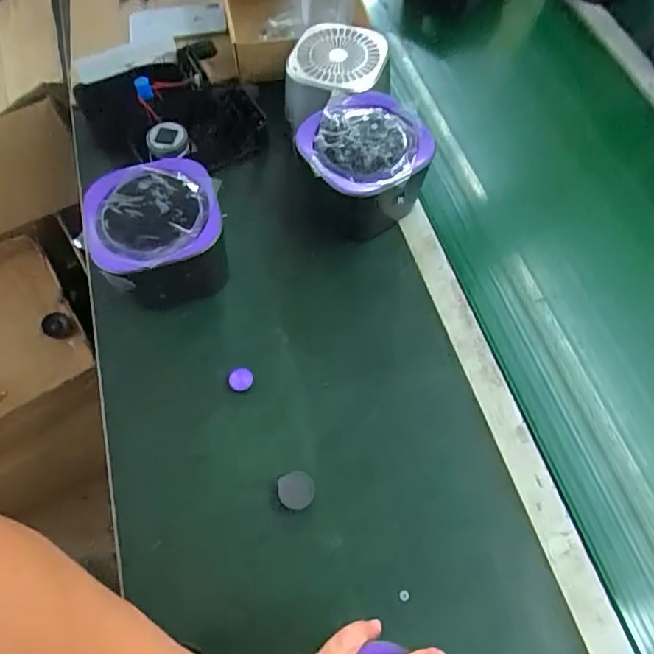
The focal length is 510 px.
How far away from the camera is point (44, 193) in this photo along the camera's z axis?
90.1 cm

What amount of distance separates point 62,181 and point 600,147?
95.2 centimetres

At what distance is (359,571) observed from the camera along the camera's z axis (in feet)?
1.666

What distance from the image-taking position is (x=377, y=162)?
0.572 meters

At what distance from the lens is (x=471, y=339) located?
23.17 inches

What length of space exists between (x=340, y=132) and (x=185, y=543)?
0.473 m

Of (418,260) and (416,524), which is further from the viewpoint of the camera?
(418,260)

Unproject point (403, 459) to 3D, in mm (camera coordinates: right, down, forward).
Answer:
(81, 140, 539)

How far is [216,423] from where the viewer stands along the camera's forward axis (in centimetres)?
56.6

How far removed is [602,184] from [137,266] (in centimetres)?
80.9

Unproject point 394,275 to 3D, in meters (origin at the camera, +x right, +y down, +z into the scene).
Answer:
(0.083, -0.064, 0.631)

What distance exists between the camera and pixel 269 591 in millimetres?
503

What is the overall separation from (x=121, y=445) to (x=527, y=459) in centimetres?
43.3

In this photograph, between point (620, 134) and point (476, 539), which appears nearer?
point (476, 539)

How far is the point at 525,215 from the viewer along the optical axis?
3.205ft

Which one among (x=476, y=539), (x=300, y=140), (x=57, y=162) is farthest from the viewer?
(x=57, y=162)

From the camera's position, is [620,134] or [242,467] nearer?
[242,467]

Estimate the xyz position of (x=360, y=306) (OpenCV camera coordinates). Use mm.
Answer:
(41, -25, 617)

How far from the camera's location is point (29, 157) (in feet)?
2.782

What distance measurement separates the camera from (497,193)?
1.022m

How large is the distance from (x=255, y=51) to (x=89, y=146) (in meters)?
0.293

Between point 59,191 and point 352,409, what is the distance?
0.686 meters

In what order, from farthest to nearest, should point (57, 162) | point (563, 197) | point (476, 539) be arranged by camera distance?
point (563, 197) > point (57, 162) > point (476, 539)
